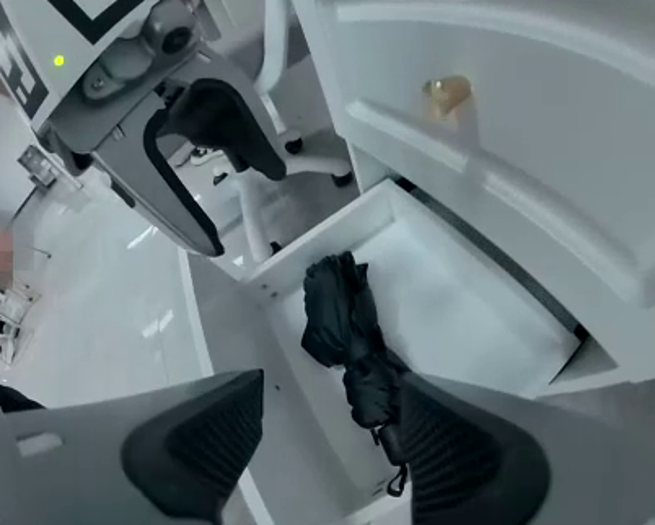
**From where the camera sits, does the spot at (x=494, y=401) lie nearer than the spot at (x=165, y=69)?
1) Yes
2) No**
1)

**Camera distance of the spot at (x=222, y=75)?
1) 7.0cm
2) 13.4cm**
2)

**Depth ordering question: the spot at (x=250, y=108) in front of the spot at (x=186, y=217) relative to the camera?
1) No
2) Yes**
1)

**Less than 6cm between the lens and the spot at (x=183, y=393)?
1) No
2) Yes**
1)

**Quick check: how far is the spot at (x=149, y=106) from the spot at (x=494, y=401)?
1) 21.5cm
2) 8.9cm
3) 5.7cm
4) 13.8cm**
1)

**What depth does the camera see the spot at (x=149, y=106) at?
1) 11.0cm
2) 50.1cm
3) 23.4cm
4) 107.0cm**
1)

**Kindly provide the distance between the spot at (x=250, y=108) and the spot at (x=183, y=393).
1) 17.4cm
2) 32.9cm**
1)

